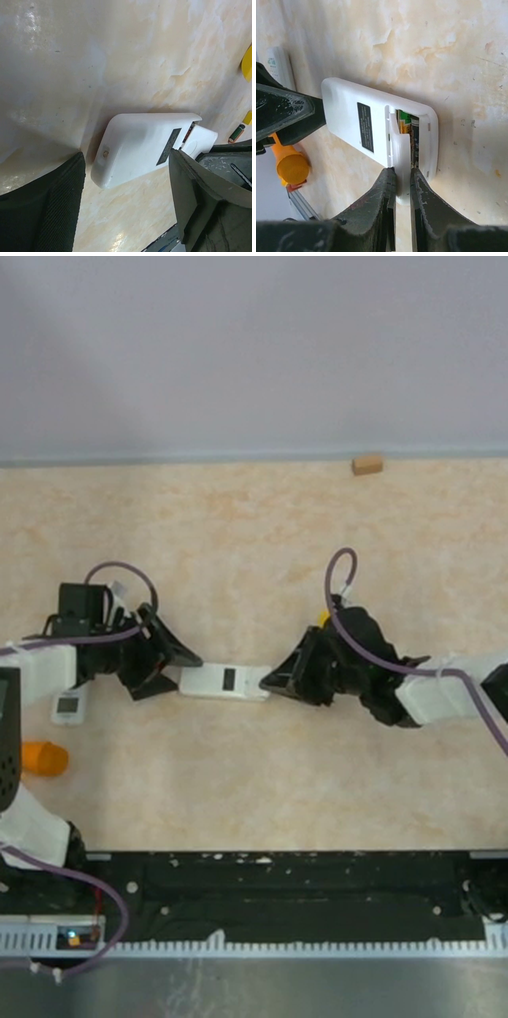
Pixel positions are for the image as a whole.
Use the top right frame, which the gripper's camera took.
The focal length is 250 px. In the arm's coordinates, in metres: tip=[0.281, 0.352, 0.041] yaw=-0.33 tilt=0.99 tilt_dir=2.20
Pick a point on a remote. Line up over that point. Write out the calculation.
Remote: pixel (350, 117)
Going straight down, the gripper lands at: (428, 164)
Error right in the image ≈ -0.076 m
Error up in the image ≈ 0.016 m
Image right, in the arm's axes = (cos(yaw), sin(yaw)) = (cos(-0.33), sin(-0.33)) = (0.946, -0.324)
Image up, in the arm's axes = (-sin(yaw), cos(yaw)) = (0.324, 0.946)
Move = error right · image right + error up · image up = -0.076 · (0.946, -0.324) + 0.016 · (0.324, 0.946) = (-0.067, 0.040) m
Target = tip + move = (0.281, 0.352) + (-0.067, 0.040) = (0.214, 0.392) m
Length of the move = √((-0.067)² + 0.040²) = 0.078 m
Lined up to begin with (within 0.02 m)? 0.078 ≥ 0.02, so no
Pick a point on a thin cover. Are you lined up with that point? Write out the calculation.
Thin cover: pixel (396, 146)
Going straight down, the gripper lands at: (428, 164)
Error right in the image ≈ 0.004 m
Error up in the image ≈ 0.020 m
Image right, in the arm's axes = (cos(yaw), sin(yaw)) = (cos(-0.33), sin(-0.33)) = (0.946, -0.324)
Image up, in the arm's axes = (-sin(yaw), cos(yaw)) = (0.324, 0.946)
Move = error right · image right + error up · image up = 0.004 · (0.946, -0.324) + 0.020 · (0.324, 0.946) = (0.010, 0.018) m
Target = tip + move = (0.281, 0.352) + (0.010, 0.018) = (0.291, 0.370) m
Length of the move = √(0.010² + 0.018²) = 0.021 m
Lined up (within 0.02 m)? 0.021 ≥ 0.02, so no
